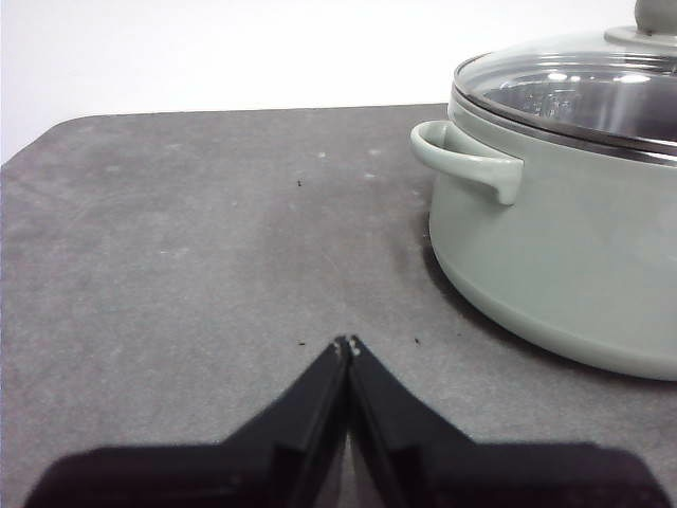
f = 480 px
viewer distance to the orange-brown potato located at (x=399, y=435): Not found
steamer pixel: (x=571, y=264)
